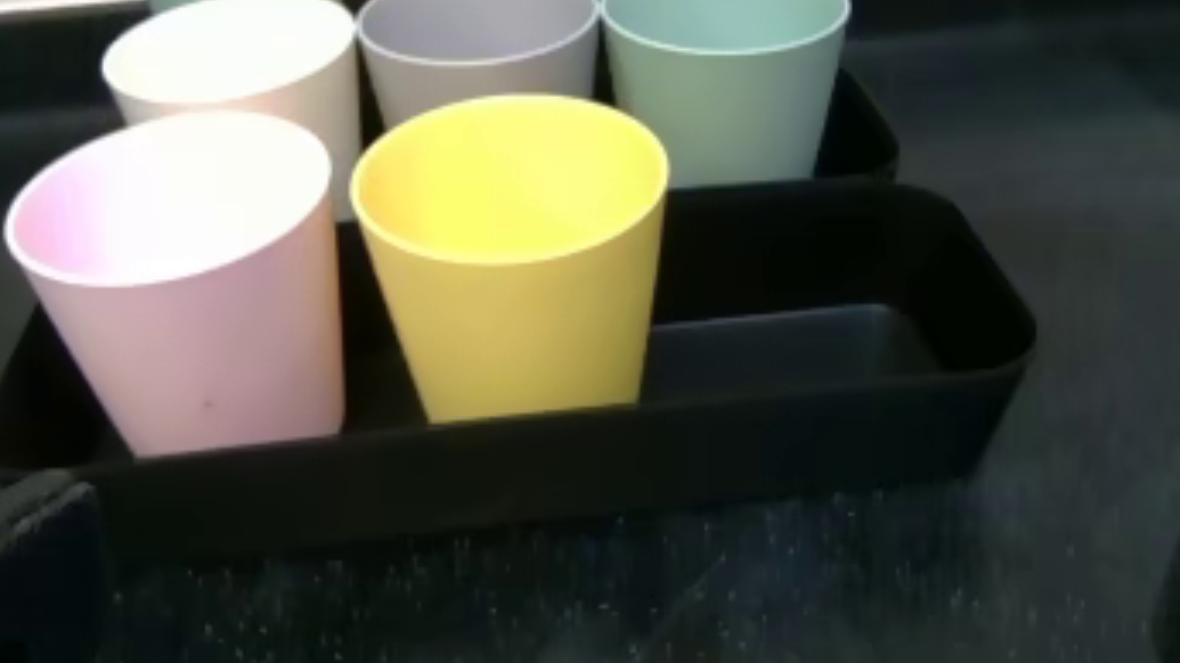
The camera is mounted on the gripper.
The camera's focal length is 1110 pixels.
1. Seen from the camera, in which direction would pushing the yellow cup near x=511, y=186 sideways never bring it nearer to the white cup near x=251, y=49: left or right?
Right
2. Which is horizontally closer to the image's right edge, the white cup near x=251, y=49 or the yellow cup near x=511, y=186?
The yellow cup
